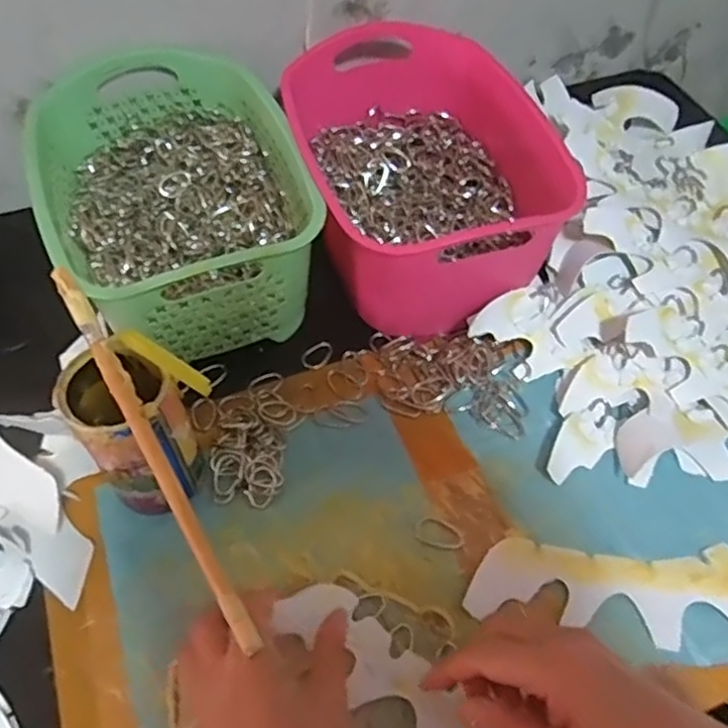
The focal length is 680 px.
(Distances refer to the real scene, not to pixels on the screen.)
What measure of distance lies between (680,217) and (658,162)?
79 mm

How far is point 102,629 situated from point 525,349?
37.4 centimetres

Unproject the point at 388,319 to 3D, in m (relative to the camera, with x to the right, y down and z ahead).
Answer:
(0.020, -0.037, 0.555)

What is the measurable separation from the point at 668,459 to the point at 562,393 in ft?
0.295

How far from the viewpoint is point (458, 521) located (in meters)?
0.474

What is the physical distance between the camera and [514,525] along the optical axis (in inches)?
18.61

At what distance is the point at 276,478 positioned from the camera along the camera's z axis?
1.596 ft

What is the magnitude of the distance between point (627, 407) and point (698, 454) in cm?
6.0

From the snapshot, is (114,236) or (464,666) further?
(114,236)

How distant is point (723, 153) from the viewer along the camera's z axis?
24.88 inches

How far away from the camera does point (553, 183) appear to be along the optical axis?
55.4cm

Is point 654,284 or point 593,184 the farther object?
point 593,184

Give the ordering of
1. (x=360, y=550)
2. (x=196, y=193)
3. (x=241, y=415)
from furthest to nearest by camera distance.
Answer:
(x=196, y=193)
(x=241, y=415)
(x=360, y=550)

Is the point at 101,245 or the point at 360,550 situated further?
the point at 101,245

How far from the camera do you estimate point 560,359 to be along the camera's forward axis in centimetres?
54.7

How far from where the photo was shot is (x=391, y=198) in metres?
0.632

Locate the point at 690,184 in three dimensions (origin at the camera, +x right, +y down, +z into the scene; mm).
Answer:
(298, -164, 617)

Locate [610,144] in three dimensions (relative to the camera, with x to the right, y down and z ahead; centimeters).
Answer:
(23.6, -21.0, 64.7)

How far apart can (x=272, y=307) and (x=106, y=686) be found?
0.914 ft

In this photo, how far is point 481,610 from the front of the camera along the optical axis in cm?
43.5

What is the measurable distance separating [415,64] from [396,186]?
0.116m

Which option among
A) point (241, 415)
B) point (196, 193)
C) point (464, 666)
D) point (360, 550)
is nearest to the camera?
point (464, 666)

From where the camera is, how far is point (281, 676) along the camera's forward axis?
35.8 centimetres
